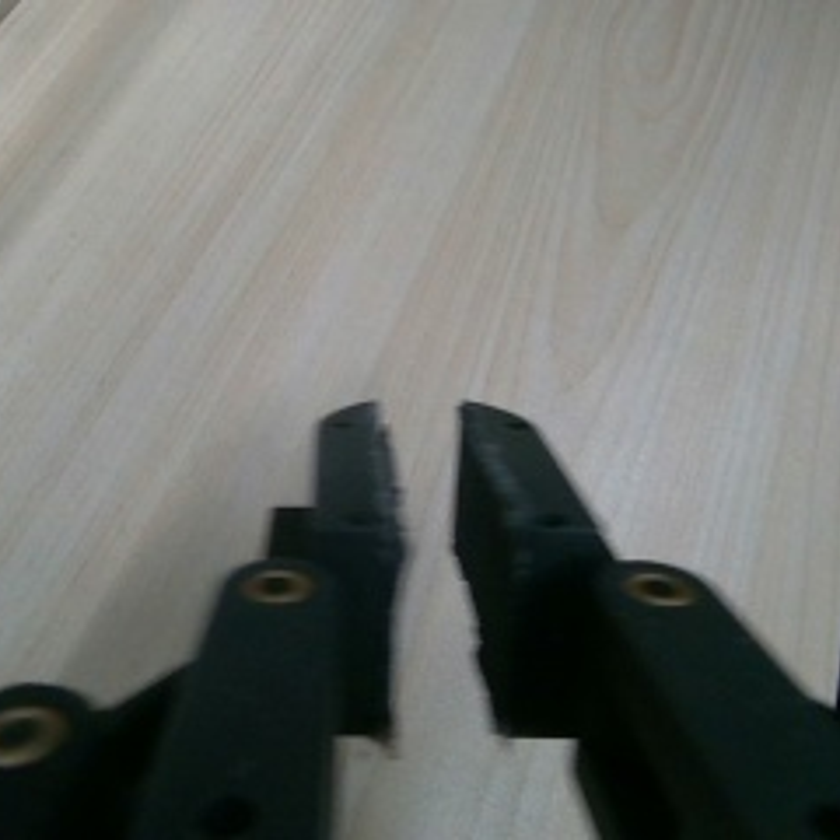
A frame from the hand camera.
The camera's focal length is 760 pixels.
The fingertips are 0.031 m off the table.
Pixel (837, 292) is 0.000 m above the table.
